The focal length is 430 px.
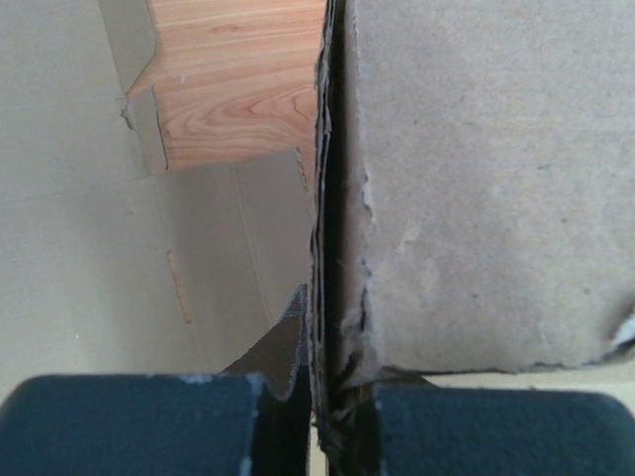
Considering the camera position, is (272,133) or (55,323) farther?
(272,133)

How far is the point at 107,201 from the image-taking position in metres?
0.32

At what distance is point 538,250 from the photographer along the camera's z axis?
86mm

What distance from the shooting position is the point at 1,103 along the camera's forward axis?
296 mm

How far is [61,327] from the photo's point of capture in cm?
31.0

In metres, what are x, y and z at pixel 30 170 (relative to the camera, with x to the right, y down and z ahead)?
(-0.202, -0.048, 0.302)

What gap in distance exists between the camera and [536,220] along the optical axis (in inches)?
3.46

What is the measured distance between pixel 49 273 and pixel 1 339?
0.176 feet

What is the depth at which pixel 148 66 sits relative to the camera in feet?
1.09

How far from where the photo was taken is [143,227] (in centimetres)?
33.1

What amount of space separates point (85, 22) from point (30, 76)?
0.06m

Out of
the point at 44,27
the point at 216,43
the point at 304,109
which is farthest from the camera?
the point at 304,109

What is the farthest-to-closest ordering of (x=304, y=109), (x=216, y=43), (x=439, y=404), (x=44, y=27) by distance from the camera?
(x=304, y=109) > (x=216, y=43) > (x=44, y=27) > (x=439, y=404)

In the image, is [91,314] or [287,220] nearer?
[91,314]

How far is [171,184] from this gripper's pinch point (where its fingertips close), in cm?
23.0

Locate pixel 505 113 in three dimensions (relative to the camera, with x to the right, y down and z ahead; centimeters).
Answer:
(4.2, -2.8, 9.4)

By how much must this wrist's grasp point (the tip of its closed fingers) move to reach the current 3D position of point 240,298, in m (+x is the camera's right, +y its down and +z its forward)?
(-0.065, 0.032, 0.209)

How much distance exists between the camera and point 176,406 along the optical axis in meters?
0.03

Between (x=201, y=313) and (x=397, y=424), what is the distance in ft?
1.10

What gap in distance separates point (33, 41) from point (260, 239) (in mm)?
215

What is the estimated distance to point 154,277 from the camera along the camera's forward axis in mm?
334

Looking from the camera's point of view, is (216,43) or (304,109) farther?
(304,109)

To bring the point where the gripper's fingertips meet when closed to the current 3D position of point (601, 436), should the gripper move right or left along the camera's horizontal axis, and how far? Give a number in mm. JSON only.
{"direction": "right", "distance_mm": 19}

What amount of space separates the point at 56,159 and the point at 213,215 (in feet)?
0.39

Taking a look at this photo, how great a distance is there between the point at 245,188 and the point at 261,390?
33.6 centimetres

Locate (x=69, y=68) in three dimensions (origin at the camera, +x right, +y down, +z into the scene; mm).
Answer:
(-179, -122, 311)

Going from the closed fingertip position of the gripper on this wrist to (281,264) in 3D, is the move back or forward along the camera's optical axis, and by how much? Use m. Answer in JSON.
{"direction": "forward", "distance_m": 0.223}
